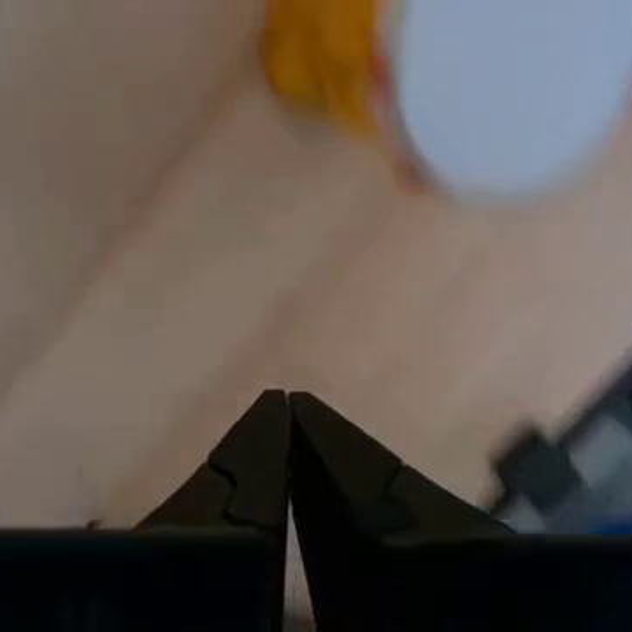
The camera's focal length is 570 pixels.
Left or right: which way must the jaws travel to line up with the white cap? right
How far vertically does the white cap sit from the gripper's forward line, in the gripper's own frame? up 0.063 m
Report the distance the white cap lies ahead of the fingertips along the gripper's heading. 0.011 m
